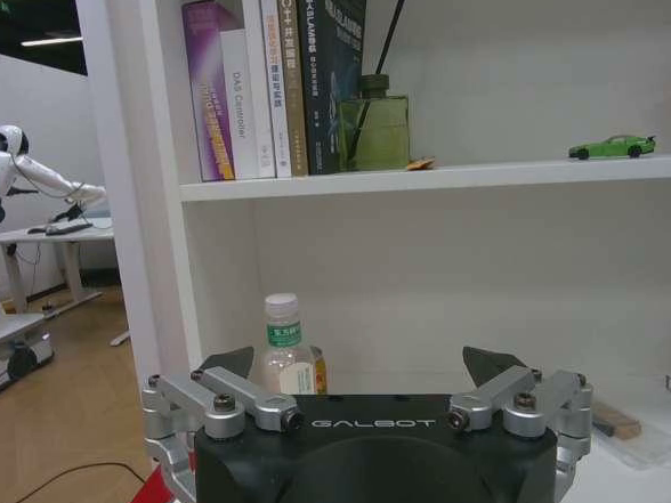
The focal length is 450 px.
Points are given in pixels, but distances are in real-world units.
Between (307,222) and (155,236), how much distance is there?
0.28 m

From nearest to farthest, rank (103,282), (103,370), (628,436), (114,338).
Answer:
(628,436)
(103,370)
(114,338)
(103,282)

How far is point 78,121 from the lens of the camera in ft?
14.67

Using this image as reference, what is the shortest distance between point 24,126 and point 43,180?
68.87 inches

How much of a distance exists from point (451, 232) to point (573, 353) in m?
0.28

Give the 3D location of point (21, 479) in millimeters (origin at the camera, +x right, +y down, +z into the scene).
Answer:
(-1206, 876, 1705)

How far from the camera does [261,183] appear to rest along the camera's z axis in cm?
48.9

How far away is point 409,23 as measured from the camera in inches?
25.51

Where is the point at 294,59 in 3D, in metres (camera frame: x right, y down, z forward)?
(-0.046, -0.215, 0.502)

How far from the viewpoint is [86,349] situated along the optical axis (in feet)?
9.52

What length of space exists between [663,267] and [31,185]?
12.208 ft

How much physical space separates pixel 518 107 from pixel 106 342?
3.06 metres

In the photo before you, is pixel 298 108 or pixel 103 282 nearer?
pixel 298 108

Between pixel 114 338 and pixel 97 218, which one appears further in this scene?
pixel 97 218

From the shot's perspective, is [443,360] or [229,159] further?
[443,360]

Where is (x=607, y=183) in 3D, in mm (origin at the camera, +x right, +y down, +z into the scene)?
(399, -101, 653)

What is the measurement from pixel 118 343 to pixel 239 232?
8.792 ft

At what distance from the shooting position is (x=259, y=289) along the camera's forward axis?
2.492 ft

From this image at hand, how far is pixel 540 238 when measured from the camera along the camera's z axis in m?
0.68

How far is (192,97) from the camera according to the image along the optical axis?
53.4 centimetres

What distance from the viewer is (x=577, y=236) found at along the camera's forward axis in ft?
2.22

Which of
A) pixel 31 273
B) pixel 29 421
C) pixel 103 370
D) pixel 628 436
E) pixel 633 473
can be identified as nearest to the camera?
pixel 633 473

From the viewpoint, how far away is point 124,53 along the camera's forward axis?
72.6 cm
